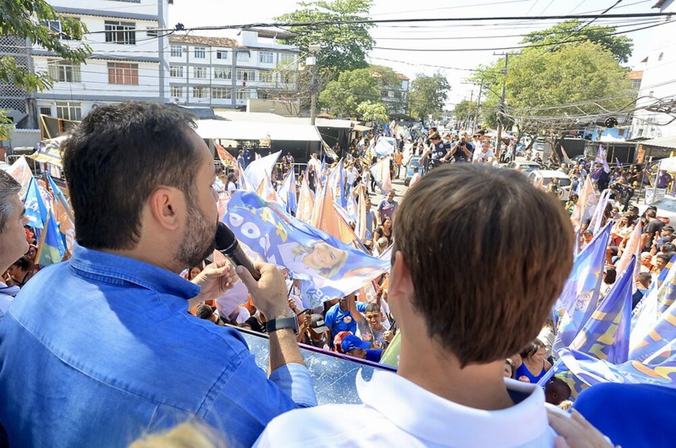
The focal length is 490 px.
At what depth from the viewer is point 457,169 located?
873 mm

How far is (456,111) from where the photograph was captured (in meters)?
79.5

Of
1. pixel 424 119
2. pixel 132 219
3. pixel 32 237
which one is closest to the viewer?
pixel 132 219

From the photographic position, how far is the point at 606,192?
35.3ft

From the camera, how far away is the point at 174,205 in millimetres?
1344

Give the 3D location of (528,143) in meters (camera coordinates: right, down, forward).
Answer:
(15.94, -6.71, 40.53)

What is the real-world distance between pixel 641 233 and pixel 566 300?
477 cm

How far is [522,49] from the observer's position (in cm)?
4516

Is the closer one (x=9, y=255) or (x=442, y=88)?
(x=9, y=255)

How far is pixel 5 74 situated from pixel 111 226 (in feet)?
17.1

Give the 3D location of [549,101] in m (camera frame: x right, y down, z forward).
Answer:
(13.46, -7.77, 30.84)

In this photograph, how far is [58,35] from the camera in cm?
598

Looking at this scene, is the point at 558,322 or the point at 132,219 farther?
the point at 558,322

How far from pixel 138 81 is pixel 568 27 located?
112ft

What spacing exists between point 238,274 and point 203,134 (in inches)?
722

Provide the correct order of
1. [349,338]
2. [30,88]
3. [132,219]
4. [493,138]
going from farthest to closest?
[493,138] > [30,88] > [349,338] > [132,219]

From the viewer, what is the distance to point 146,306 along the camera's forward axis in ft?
3.86

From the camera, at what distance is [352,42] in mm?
49406

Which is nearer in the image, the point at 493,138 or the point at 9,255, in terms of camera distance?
the point at 9,255

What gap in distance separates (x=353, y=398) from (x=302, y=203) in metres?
7.39

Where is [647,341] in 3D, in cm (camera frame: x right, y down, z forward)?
(244, 93, 383)

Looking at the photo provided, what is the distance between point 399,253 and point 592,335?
12.4 feet

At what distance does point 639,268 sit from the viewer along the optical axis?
768 cm
